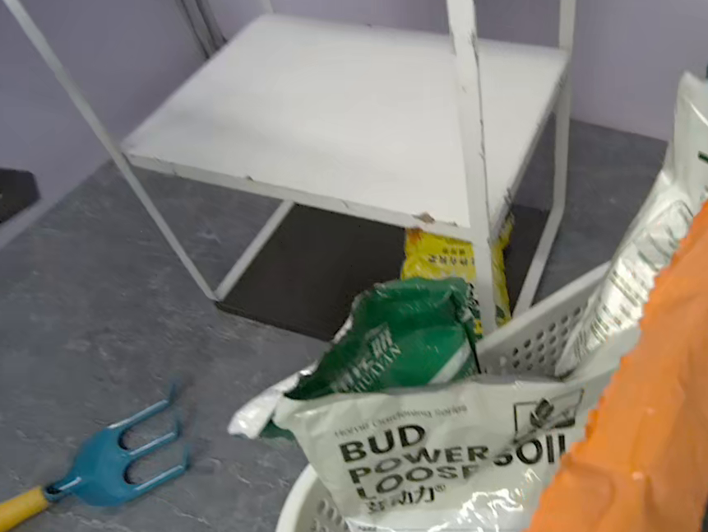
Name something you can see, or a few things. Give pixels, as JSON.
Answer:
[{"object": "orange bag", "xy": [653, 470]}]

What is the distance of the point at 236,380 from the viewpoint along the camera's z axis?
0.519 meters

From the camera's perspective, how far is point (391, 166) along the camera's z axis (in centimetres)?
38.3

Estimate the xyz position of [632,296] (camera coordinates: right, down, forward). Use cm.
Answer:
(15.2, 1.5, 27.6)

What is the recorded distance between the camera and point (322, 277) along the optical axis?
565mm

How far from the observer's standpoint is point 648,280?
27.2 centimetres

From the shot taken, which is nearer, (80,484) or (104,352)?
(80,484)

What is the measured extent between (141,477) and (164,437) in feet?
0.106

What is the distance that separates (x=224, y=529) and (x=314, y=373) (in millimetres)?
236

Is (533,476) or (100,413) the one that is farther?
(100,413)

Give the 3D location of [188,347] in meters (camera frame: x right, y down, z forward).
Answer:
(-0.145, 0.073, 0.557)

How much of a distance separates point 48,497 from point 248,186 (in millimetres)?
281

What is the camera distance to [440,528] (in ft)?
0.914

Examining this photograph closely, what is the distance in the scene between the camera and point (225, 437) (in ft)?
1.588

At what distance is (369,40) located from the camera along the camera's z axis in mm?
499

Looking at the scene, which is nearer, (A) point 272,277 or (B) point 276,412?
(B) point 276,412

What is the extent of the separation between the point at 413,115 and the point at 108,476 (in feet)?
1.167

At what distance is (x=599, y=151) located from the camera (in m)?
0.609
